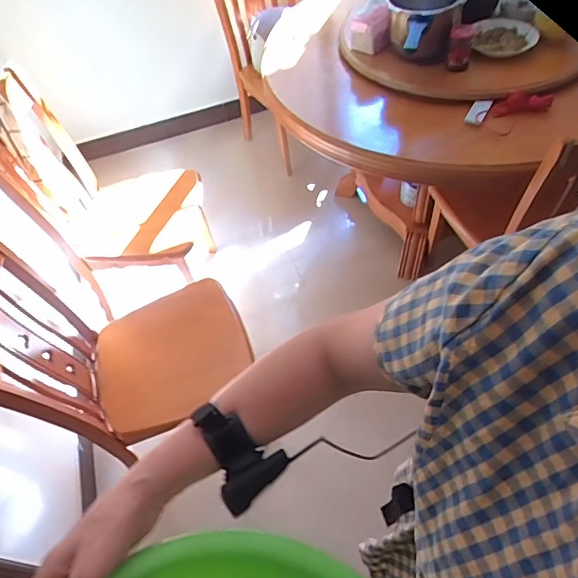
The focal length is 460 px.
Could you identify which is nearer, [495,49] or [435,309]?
[435,309]

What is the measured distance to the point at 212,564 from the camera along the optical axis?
403mm

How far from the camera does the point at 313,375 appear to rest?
0.438m

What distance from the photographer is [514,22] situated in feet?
3.935

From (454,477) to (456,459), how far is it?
1.4 centimetres

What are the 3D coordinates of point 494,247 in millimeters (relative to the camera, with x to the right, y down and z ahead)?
(132, -26, 297)

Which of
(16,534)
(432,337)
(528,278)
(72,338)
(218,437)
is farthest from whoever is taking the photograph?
(72,338)

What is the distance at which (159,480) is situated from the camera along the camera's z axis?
40.3cm

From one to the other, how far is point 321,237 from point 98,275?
90.8cm

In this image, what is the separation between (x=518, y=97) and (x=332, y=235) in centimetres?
98.3

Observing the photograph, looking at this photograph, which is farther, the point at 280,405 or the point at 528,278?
the point at 280,405

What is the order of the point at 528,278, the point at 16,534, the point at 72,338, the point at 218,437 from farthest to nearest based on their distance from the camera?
1. the point at 72,338
2. the point at 16,534
3. the point at 218,437
4. the point at 528,278

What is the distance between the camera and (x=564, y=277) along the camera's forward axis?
0.792 feet

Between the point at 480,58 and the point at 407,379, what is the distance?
1113 millimetres

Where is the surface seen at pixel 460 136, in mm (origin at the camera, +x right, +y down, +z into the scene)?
(416, -371, 1120)

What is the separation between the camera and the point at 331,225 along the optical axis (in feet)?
6.467

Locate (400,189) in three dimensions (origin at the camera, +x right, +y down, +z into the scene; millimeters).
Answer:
(382, -339, 1574)

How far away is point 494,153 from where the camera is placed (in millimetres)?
1044

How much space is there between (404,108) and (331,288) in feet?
2.511

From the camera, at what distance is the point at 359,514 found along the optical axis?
3.324 ft

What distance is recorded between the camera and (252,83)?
73.60 inches

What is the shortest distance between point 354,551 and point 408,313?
0.842m
